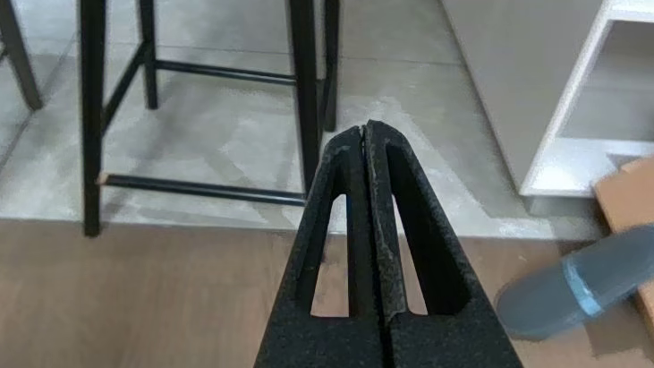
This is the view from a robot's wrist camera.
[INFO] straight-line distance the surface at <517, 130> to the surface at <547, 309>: 33 cm
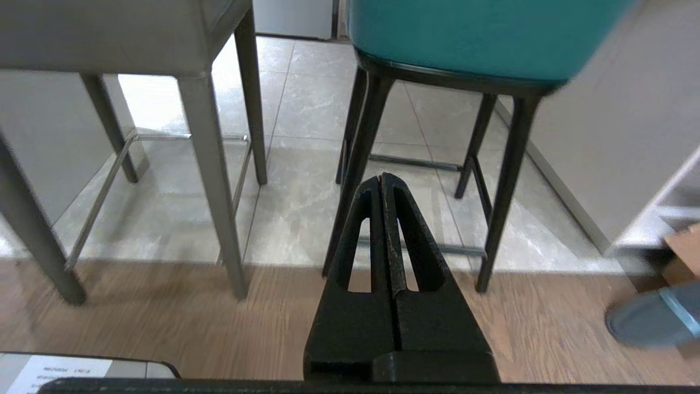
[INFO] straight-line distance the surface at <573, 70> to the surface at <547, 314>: 60 cm
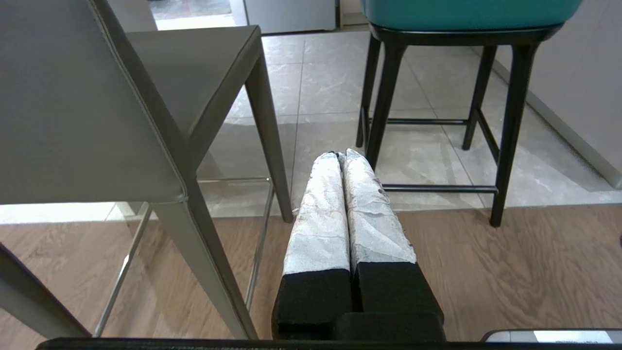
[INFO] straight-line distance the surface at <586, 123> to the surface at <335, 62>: 123 cm
